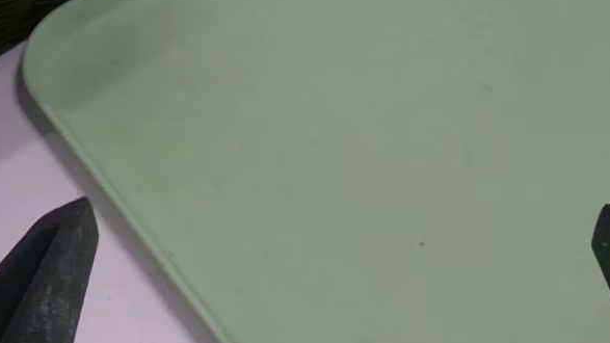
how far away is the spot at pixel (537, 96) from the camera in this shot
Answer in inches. About 12.0 inches.
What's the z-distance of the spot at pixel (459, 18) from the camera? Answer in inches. About 12.8 inches.
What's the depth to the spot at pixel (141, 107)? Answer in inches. About 11.7 inches.
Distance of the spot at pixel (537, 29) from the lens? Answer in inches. About 12.7 inches.
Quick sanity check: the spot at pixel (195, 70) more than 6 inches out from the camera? Yes.
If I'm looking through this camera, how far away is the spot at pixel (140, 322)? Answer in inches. About 10.0 inches.
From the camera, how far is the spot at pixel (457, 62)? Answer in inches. About 12.3 inches.
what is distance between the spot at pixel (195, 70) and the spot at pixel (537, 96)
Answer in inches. About 6.0 inches.
